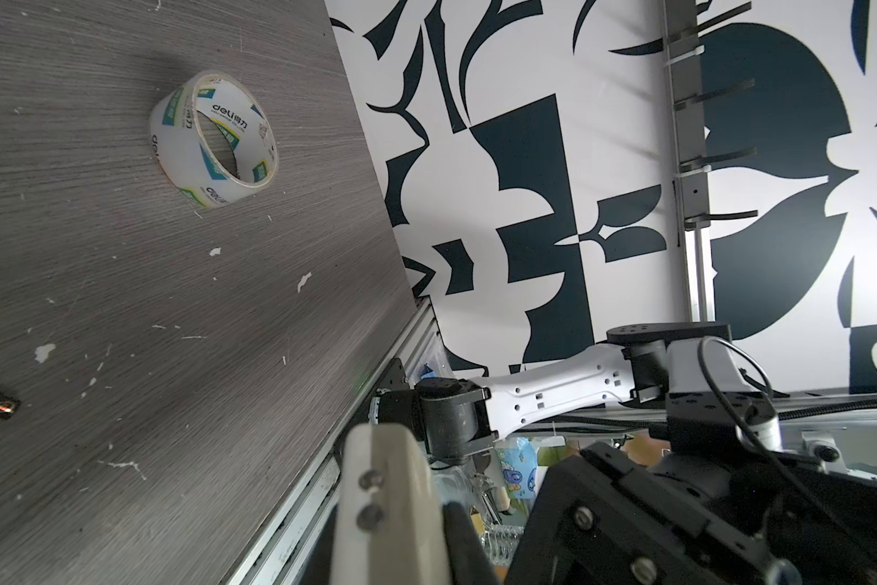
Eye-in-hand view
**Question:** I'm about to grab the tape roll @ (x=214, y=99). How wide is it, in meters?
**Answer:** Something like 0.097 m.

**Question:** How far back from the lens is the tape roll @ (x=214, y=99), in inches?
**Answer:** It's roughly 12.2 in from the lens.

